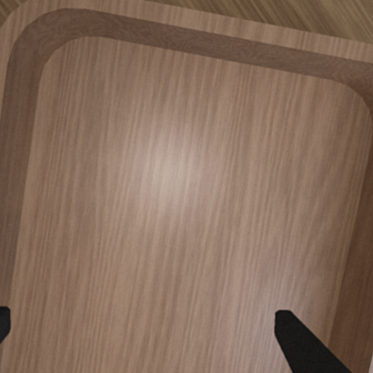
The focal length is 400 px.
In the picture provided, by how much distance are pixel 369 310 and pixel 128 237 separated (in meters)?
0.130

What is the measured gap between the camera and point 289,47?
0.566ft

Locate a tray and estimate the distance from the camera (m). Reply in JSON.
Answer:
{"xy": [190, 193], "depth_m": 0.220}

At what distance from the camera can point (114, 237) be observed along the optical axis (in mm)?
220

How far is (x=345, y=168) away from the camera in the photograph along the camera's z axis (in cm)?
22.3

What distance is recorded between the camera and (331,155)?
0.222m

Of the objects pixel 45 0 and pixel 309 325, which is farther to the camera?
pixel 309 325

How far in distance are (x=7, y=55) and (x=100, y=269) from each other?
0.390 ft

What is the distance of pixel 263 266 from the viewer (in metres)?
0.226

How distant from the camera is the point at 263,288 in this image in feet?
0.746

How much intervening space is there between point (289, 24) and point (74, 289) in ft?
0.619

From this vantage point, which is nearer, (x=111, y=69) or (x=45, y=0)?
(x=45, y=0)

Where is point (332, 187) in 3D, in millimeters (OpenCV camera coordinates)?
(82, 1, 224)

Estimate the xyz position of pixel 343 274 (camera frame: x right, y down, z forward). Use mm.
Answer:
(90, 50, 228)

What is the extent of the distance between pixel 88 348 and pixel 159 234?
0.254 ft

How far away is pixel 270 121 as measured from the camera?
21.8 cm

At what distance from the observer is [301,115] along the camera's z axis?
0.219 meters
